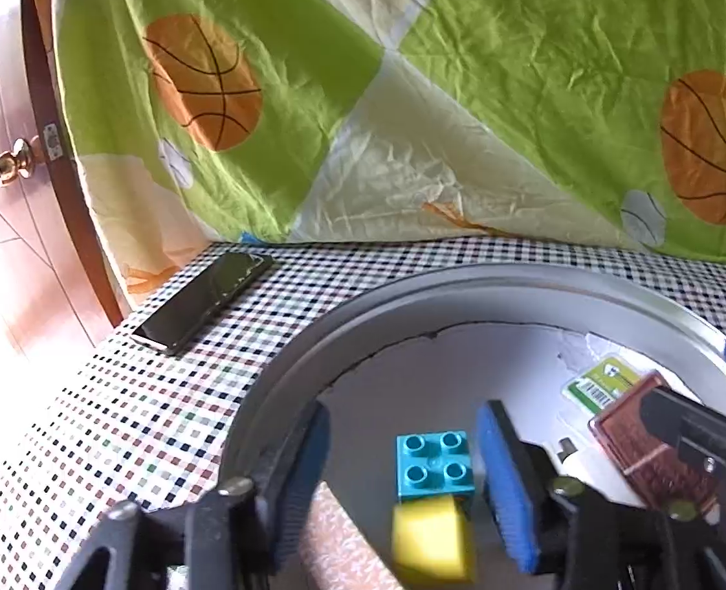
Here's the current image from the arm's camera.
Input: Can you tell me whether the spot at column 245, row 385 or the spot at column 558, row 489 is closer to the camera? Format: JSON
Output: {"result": "spot at column 558, row 489"}
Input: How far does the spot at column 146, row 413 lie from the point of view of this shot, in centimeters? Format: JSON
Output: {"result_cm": 25.4}
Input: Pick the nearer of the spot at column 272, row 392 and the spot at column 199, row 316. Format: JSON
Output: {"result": "spot at column 272, row 392"}
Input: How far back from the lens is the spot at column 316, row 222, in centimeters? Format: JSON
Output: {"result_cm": 39.9}
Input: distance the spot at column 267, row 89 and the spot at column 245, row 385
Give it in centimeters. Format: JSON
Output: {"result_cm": 27.3}
